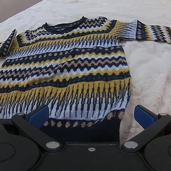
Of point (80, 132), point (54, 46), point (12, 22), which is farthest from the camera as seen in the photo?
point (12, 22)

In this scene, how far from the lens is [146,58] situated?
1.020 ft

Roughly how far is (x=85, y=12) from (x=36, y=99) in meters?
0.453

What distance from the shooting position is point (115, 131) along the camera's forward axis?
181 mm

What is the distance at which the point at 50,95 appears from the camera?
27.8 cm

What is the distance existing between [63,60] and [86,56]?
0.062 m

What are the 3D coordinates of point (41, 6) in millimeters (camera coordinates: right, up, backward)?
(-298, 505, -716)

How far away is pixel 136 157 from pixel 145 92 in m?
0.221

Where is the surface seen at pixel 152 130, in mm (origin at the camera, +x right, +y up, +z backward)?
(39, -27, -67)

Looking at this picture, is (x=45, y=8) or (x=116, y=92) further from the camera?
(x=45, y=8)

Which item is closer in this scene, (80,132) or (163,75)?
(80,132)

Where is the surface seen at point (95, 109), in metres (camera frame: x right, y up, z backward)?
(0.019, -0.045, -0.238)

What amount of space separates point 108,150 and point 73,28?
1.573 feet

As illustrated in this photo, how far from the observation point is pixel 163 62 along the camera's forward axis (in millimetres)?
294

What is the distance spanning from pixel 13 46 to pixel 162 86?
512mm

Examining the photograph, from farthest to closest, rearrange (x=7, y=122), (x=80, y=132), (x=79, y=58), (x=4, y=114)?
(x=79, y=58) > (x=4, y=114) > (x=80, y=132) > (x=7, y=122)

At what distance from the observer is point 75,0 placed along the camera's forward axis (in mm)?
700

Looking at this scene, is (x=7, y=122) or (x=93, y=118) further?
(x=93, y=118)

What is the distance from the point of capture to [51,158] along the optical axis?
1.98 inches

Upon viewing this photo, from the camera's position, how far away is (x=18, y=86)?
0.311m

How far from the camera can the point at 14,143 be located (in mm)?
56

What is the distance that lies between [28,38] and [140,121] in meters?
0.516

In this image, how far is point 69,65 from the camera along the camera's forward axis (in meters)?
0.315
